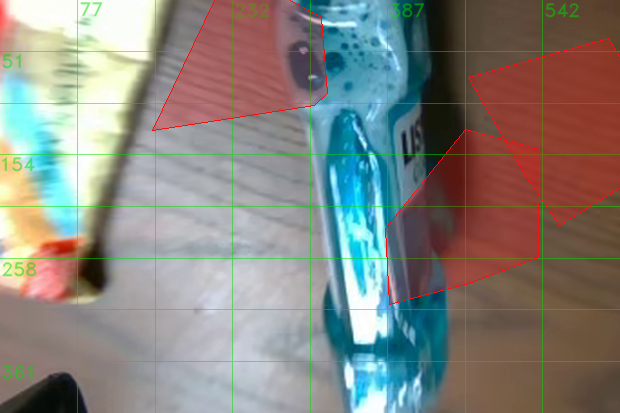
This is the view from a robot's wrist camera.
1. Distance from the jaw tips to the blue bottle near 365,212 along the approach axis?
Roughly 0.066m.
